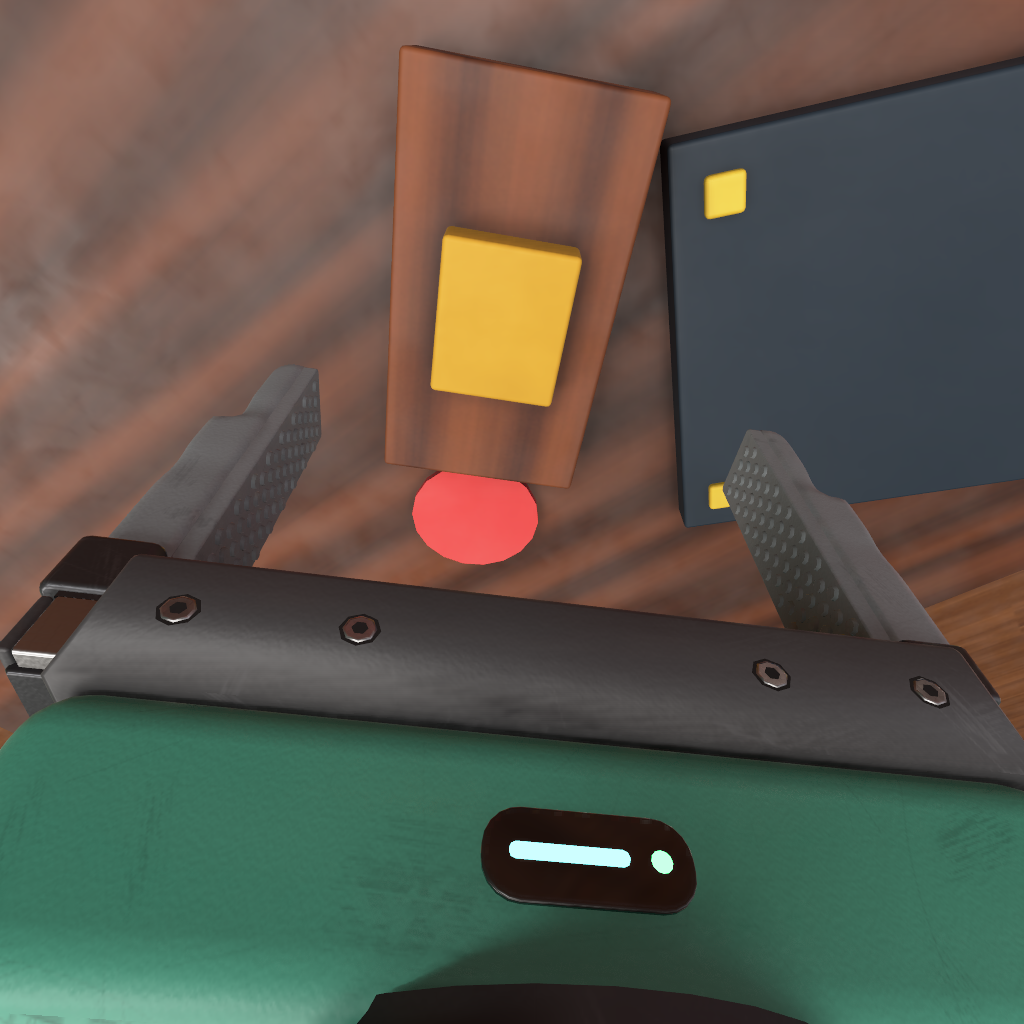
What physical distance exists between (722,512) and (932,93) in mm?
183

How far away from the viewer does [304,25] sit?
215mm

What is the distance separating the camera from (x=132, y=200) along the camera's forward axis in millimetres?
250

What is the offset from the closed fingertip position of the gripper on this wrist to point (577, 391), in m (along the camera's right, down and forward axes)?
(0.023, -0.031, 0.102)

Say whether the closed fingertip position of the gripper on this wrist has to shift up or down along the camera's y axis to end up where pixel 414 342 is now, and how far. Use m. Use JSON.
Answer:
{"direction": "up", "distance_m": 0.049}

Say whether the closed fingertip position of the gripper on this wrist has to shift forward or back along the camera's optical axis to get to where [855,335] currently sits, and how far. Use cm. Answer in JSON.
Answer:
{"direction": "forward", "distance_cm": 9.7}

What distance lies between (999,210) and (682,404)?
133mm

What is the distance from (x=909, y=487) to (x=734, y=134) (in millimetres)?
193

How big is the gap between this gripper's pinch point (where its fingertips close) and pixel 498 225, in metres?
0.105

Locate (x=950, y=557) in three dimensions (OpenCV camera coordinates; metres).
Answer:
(0.256, 0.027, 0.358)

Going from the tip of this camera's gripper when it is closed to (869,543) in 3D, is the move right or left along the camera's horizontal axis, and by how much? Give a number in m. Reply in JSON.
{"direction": "right", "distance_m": 0.068}

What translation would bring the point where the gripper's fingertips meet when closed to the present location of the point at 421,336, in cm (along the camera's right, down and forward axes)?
(-4.2, -5.1, 8.8)

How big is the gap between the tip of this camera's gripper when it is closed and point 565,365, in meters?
0.104

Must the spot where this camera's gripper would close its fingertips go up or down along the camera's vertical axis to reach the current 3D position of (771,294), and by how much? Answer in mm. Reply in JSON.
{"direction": "up", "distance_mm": 68}

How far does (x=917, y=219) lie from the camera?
23.3 centimetres

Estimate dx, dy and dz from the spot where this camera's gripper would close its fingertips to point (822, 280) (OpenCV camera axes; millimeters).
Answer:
(120, -72, 83)

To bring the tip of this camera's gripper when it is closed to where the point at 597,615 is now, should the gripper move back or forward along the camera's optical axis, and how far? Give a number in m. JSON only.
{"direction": "back", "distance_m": 0.084}

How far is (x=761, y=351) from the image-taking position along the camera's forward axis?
265 millimetres

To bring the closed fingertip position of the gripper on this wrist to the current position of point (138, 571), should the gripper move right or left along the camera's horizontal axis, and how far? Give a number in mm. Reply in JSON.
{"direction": "left", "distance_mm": 51}

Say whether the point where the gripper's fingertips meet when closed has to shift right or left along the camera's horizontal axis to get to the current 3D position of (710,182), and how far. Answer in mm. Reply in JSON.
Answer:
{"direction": "right", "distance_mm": 67}
